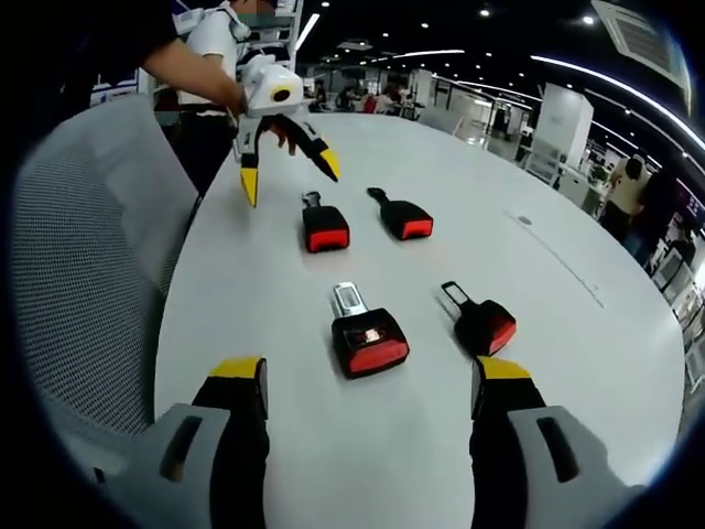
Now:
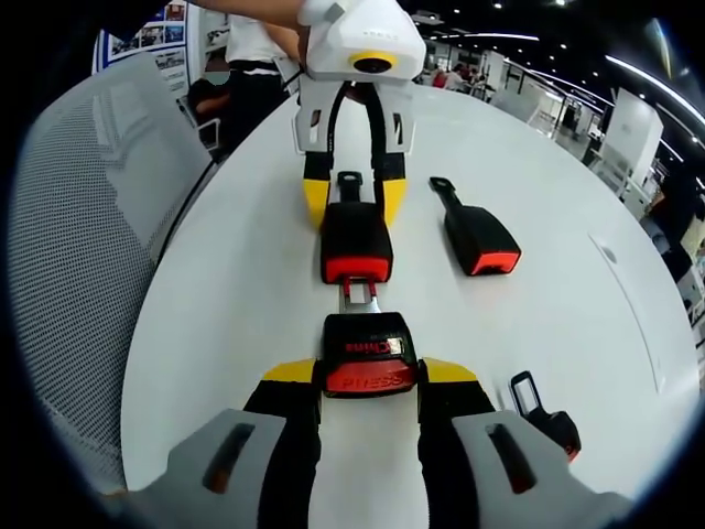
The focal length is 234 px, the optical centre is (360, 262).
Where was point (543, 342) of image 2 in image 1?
[464, 271]
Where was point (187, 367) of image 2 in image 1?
[225, 319]
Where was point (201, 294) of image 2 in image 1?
[224, 275]
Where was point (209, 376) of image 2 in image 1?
[244, 319]
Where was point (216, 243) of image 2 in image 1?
[224, 244]
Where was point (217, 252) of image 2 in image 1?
[228, 250]
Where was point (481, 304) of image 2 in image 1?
[412, 254]
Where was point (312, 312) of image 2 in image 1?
[307, 270]
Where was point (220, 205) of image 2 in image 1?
[217, 222]
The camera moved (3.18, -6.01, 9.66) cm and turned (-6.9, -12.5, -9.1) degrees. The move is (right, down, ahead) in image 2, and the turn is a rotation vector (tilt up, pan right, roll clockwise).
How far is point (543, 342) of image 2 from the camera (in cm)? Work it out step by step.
Same point in image 1: (464, 271)
Lens distortion: too large to triangulate
Depth by eye ≈ 14.0 cm
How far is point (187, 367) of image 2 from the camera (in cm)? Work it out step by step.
Same point in image 1: (225, 319)
Lens distortion: too large to triangulate
Depth by eye ≈ 11.5 cm
